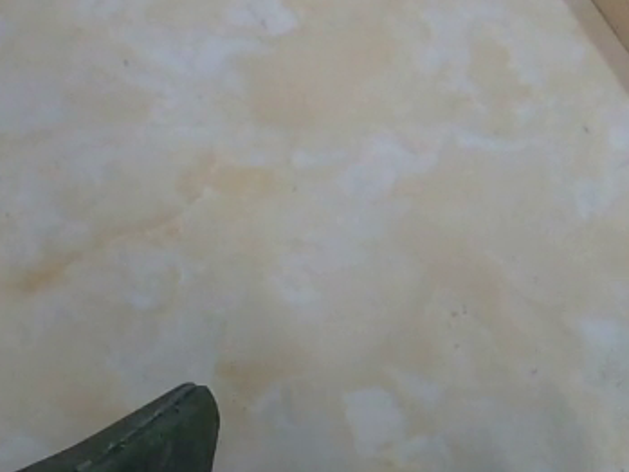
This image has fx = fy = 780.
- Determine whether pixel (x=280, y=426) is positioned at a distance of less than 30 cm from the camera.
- yes
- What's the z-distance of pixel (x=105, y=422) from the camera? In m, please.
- I'd say 0.189 m.
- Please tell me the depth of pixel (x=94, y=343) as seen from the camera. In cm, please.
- Maybe 20.0 cm.
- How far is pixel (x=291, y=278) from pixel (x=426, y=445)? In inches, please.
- Best guess: 2.2 in.
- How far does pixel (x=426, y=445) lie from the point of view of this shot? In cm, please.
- It's roughly 18.3 cm from the lens.
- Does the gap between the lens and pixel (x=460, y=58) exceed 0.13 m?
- yes
